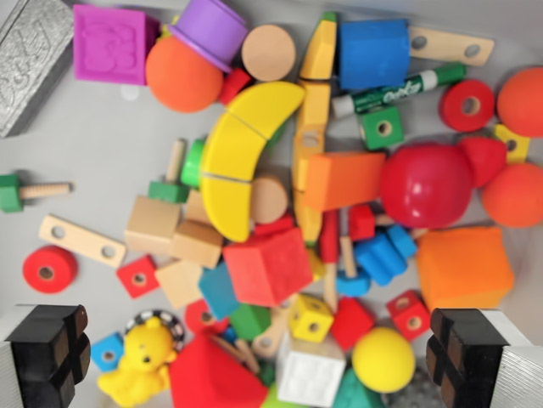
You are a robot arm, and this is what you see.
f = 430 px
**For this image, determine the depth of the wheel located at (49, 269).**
0.436 metres

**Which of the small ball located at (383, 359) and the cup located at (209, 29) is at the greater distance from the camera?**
the small ball

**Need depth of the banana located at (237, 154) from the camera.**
0.350 metres

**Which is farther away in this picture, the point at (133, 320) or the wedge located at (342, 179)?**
the point at (133, 320)

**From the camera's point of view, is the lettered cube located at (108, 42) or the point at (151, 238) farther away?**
the point at (151, 238)

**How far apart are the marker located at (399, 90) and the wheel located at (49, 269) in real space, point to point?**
0.373 metres

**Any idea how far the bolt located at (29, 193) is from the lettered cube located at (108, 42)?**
0.165 metres

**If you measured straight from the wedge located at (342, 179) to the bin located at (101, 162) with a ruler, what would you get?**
0.224 metres

